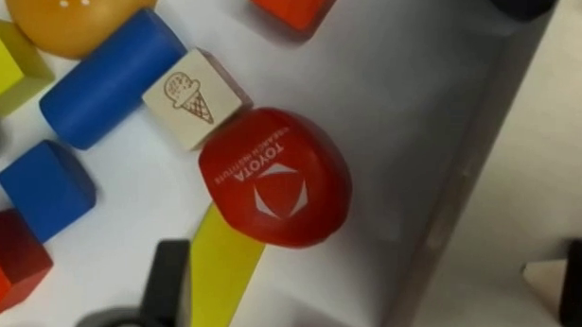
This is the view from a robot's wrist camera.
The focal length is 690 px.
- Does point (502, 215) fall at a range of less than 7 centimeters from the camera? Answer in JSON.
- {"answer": false}
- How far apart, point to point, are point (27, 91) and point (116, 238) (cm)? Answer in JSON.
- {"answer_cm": 7.4}
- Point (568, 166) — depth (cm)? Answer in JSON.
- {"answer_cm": 16.0}
